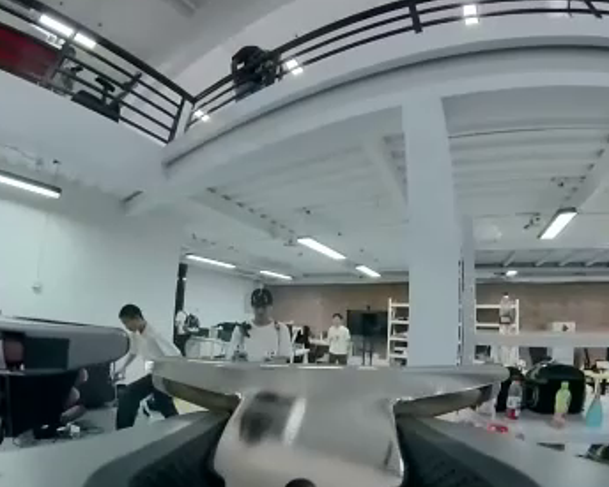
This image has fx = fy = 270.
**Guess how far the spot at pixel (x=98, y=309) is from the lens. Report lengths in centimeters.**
~267.4 cm

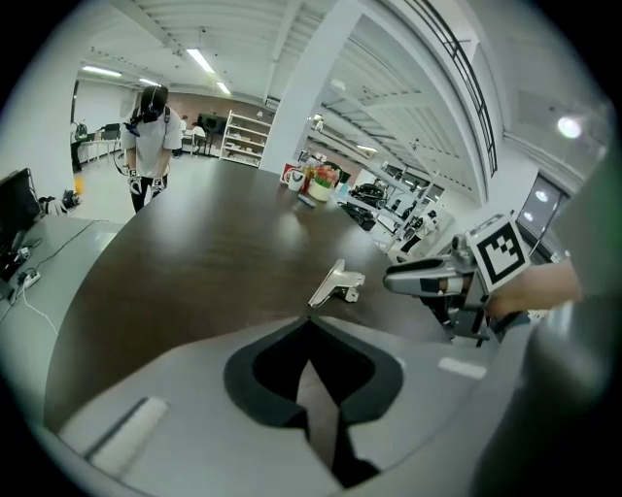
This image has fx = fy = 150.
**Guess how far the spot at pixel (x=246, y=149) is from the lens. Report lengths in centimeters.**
~408.4 cm

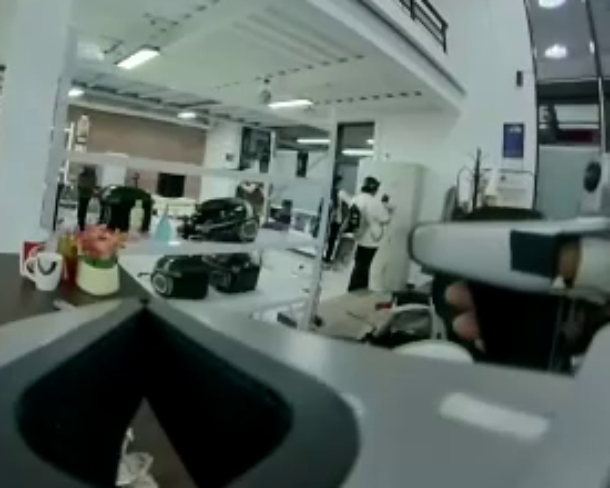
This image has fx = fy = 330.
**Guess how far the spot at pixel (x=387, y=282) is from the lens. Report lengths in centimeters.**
~508.0 cm

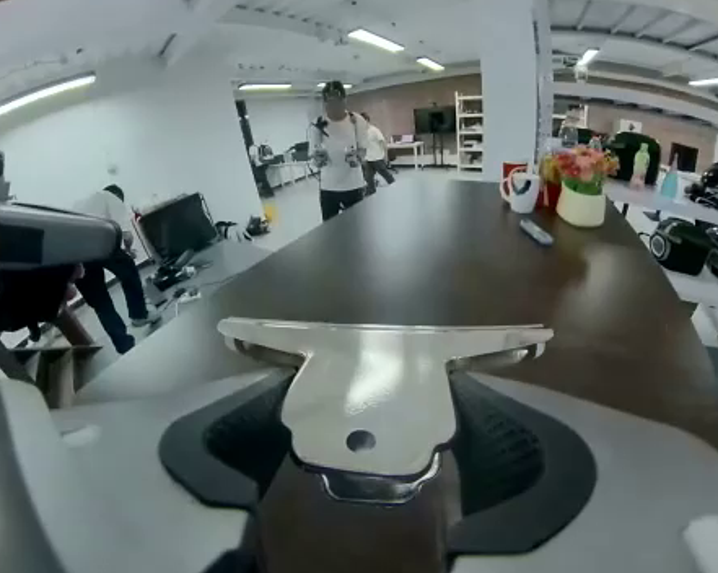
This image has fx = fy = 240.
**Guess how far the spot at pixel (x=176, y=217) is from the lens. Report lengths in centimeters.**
~233.1 cm

